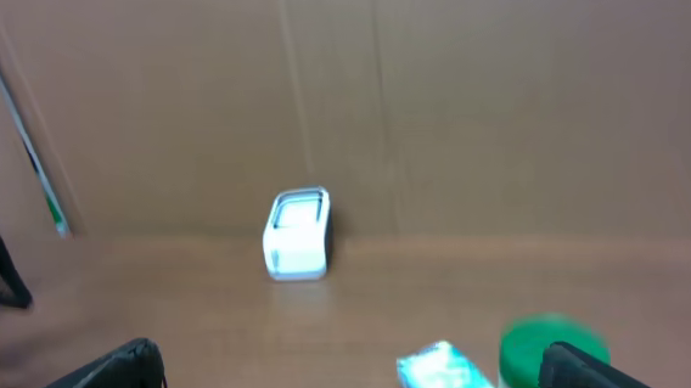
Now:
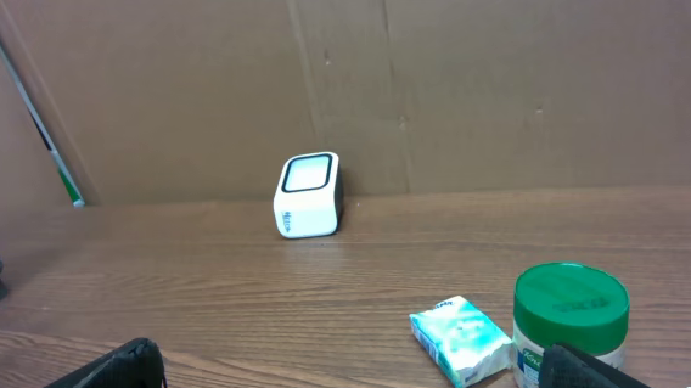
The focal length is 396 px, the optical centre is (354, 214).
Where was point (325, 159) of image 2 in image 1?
[316, 195]
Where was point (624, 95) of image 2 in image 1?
[603, 150]
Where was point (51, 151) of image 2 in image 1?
[38, 173]
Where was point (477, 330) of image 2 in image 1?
[462, 377]
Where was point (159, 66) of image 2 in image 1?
[157, 102]
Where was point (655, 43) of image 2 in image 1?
[629, 104]
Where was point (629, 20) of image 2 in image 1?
[605, 82]
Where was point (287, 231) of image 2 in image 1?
[276, 272]
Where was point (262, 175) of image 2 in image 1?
[252, 211]
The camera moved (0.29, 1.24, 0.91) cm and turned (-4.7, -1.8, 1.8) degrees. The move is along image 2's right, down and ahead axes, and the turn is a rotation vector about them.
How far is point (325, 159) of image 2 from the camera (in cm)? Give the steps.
Same point in image 1: (316, 195)
Lens distortion: small
Without the rotation = (316, 195) rotated by (4.7, 1.8, -1.8) degrees = (327, 163)
Parallax in y = 163 - 159 = 4 px, too small to triangulate
Depth by eye ≈ 59.8 cm
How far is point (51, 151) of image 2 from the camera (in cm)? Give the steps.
Same point in image 1: (38, 173)
Lens distortion: small
Without the rotation = (38, 173) rotated by (4.7, 1.8, -1.8) degrees = (53, 151)
Parallax in x = 53 - 51 = 2 px, too small to triangulate
Depth by eye ≈ 92.1 cm
